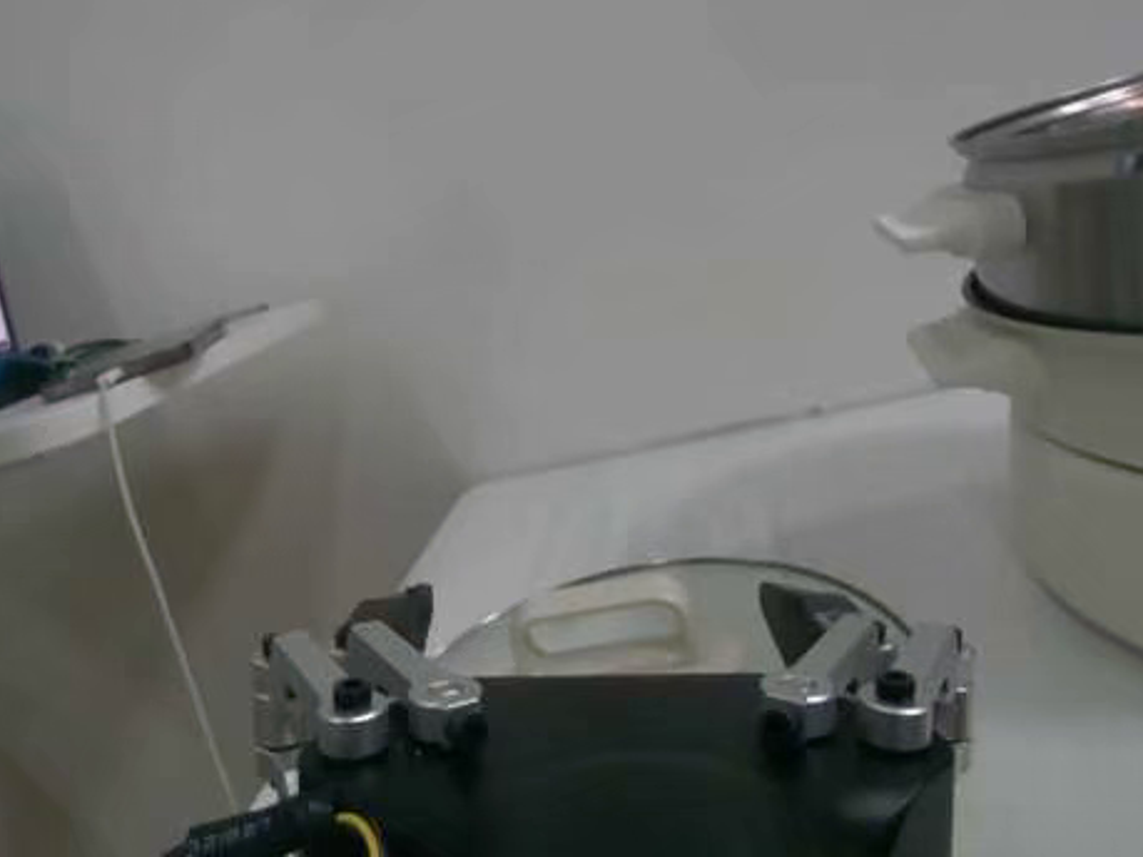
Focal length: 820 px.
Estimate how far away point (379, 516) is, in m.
0.820
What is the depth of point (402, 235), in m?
0.728
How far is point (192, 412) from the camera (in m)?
0.821
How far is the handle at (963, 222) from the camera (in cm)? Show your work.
True size ≈ 5.9 cm
Endpoints: (888, 214), (1024, 229)
Size in the image = √((1024 − 888)² + (229 − 214)²) = 137 px
Depth = focal length × true size / size in the image = 820 × 5.9 / 137 = 35.3 cm
